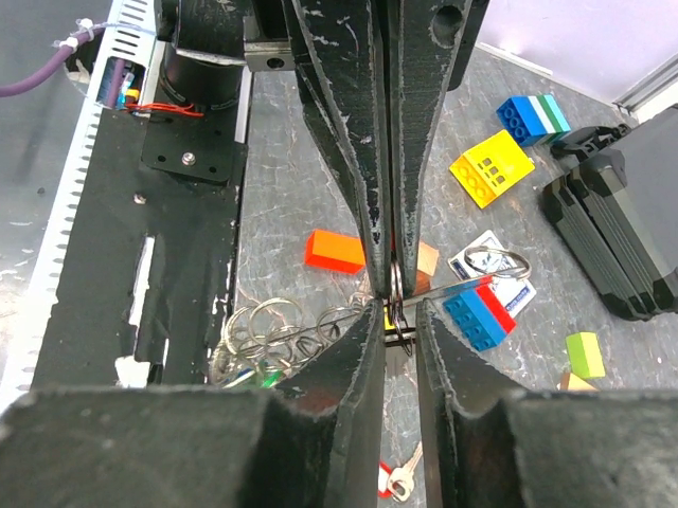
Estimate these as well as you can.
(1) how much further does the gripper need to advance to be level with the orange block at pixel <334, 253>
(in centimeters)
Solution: That'd be 17.7cm.
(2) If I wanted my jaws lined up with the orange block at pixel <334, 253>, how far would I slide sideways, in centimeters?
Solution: It's 6.2cm left.
